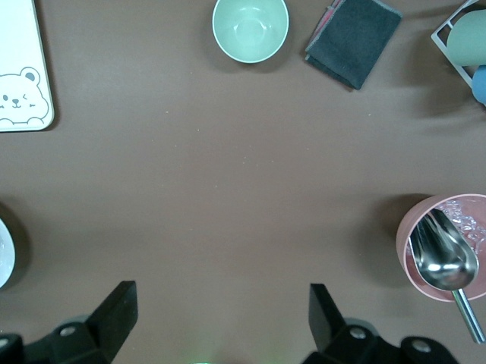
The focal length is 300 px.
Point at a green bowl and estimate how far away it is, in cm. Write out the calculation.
Pixel: (250, 28)
Endpoints: (213, 31), (287, 31)
Size in pixels = 287 − 213 = 74 px
Actual size ≈ 12.1 cm
Depth = focal length × actual size ÷ size in pixels = 300 × 12.1 ÷ 74 = 49.1 cm
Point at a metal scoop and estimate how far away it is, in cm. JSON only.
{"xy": [446, 261], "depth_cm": 51.7}
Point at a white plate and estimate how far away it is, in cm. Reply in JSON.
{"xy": [7, 250], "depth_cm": 57.2}
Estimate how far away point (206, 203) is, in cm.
57.7
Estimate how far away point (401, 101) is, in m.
0.534
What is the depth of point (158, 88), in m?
0.532
